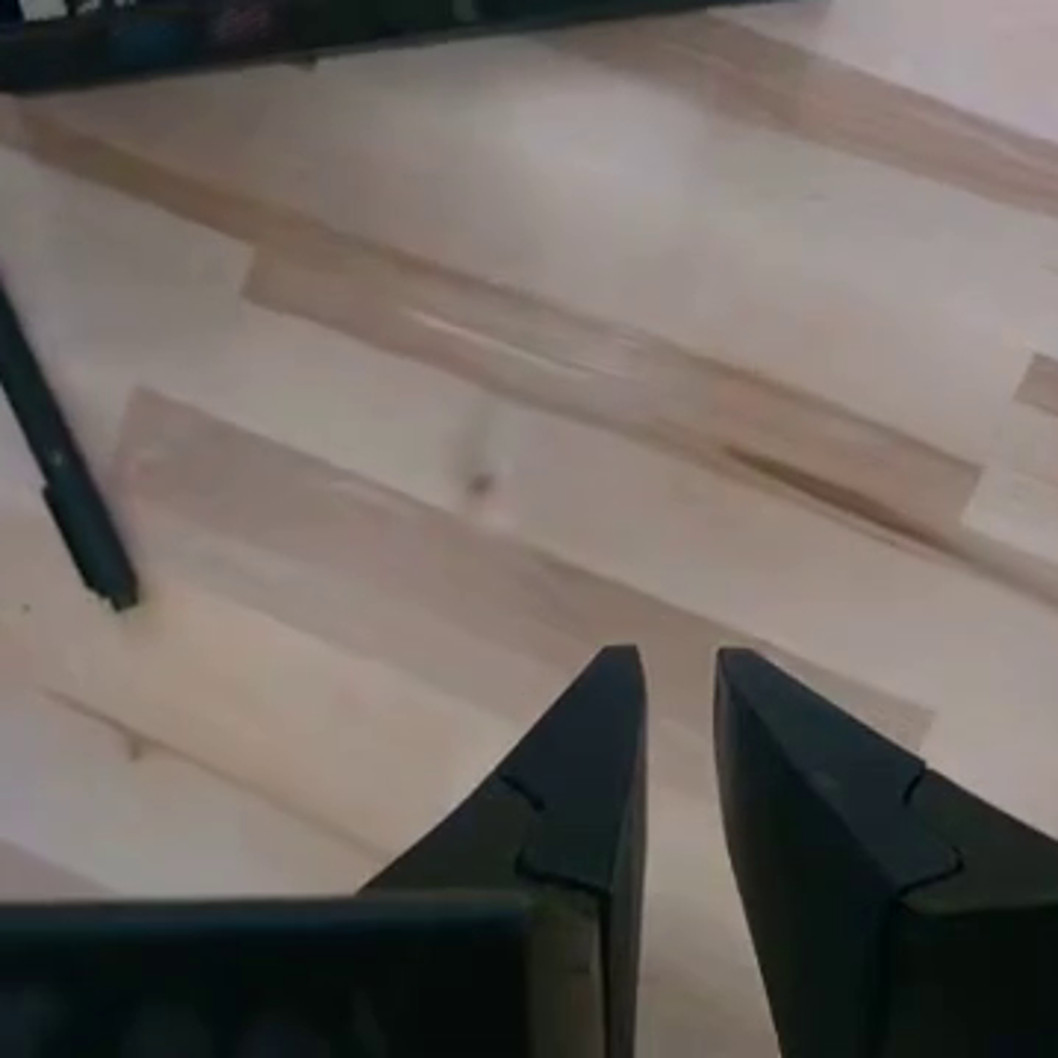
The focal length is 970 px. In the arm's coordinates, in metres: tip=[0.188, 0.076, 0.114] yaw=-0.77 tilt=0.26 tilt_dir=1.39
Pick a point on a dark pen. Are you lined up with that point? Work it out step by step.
Dark pen: pixel (72, 496)
Where the gripper would land: (726, 525)
Gap right in the image ≈ -0.169 m
Gap up in the image ≈ 0.005 m
Image right, in the arm's axes = (cos(yaw), sin(yaw)) = (cos(-0.77), sin(-0.77)) = (0.718, -0.696)
Image up, in the arm's axes = (-sin(yaw), cos(yaw)) = (0.696, 0.718)
Move = gap right × image right + gap up × image up = -0.169 × (0.718, -0.696) + 0.005 × (0.696, 0.718) = (-0.118, 0.121) m
Target = tip + move = (0.188, 0.076) + (-0.118, 0.121) = (0.070, 0.197) m
Length of the move = √((-0.118)² + 0.121²) = 0.169 m
Lined up (within 0.02 m)? 0.169 ≥ 0.02, so no
